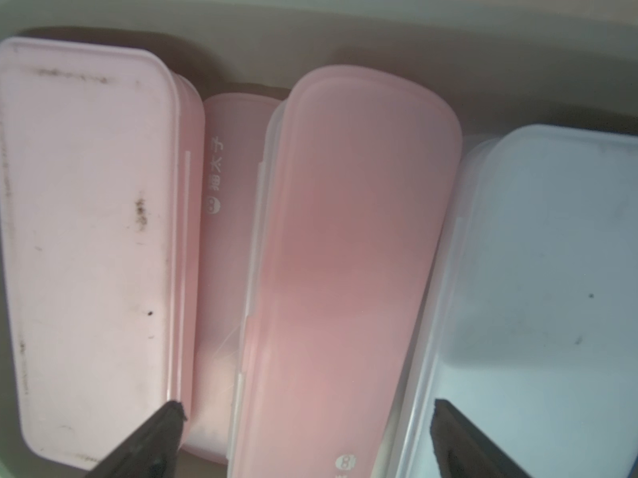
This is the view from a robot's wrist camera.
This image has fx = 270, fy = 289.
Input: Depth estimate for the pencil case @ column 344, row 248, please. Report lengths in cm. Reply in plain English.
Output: The range from the camera to the pencil case @ column 344, row 248 is 10.9 cm.
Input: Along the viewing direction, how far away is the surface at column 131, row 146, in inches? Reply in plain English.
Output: The surface at column 131, row 146 is at a depth of 4.4 in.
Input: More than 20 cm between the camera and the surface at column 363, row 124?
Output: no
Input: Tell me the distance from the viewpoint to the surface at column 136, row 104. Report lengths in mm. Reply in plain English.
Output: Along the camera's viewing axis, the surface at column 136, row 104 is 109 mm out.
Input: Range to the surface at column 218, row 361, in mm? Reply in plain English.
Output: The camera sees the surface at column 218, row 361 at a depth of 160 mm.
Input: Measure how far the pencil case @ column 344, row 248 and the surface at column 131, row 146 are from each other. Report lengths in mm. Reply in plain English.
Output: The straight-line distance between the pencil case @ column 344, row 248 and the surface at column 131, row 146 is 98 mm.
